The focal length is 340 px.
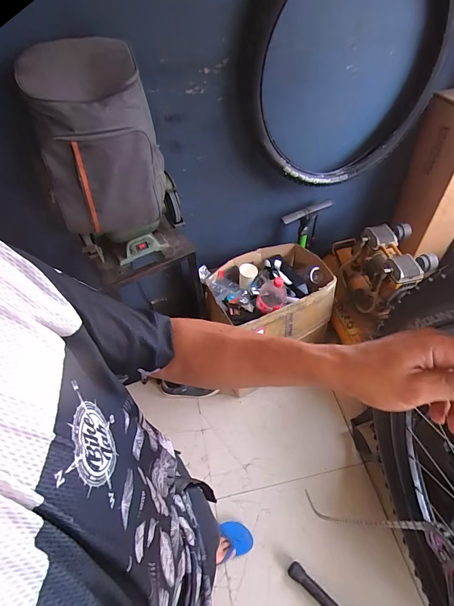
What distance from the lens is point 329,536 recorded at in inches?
45.21

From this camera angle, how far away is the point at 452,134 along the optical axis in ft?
3.401

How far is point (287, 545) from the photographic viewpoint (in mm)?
1153

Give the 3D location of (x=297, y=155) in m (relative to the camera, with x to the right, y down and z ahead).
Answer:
(0.240, -0.502, 1.164)

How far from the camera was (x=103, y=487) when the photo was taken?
0.276 meters

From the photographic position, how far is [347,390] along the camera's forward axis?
1.027 feet

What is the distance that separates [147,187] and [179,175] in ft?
1.062

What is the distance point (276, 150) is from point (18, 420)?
1.046 m

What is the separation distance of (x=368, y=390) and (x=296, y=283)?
3.340 ft

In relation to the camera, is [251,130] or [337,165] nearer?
[251,130]

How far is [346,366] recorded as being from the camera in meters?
0.306

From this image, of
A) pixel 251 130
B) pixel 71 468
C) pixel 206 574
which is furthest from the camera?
pixel 251 130

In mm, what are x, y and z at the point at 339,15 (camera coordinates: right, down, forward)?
(247, -630, 750)

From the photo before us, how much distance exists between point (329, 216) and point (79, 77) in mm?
952

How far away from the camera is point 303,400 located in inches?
56.49

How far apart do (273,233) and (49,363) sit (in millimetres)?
1160

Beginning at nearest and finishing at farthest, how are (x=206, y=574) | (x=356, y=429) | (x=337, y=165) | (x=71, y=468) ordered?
(x=71, y=468) → (x=206, y=574) → (x=337, y=165) → (x=356, y=429)

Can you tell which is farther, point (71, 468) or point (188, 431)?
point (188, 431)

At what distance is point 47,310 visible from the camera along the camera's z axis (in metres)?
0.271

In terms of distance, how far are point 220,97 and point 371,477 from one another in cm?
136.9

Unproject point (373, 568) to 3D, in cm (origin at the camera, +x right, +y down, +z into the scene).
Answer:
(45.4, 82.3, 106.0)

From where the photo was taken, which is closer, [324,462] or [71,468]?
[71,468]

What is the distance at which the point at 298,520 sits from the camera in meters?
1.196
